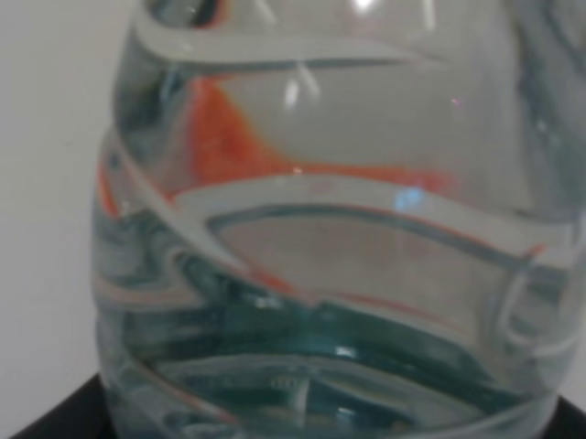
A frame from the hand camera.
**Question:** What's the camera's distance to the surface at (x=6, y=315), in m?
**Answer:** Depth: 0.200 meters.

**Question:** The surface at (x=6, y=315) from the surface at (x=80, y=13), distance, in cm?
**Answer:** They're about 25.6 centimeters apart.

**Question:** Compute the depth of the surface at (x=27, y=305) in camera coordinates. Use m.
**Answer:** 0.203 meters, roughly.

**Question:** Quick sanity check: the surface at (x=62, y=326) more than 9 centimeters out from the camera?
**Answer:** Yep.

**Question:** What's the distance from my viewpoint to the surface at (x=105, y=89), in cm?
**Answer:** The surface at (x=105, y=89) sits about 31.1 centimeters away.

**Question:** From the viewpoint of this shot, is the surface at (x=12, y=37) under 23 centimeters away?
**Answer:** Nope.

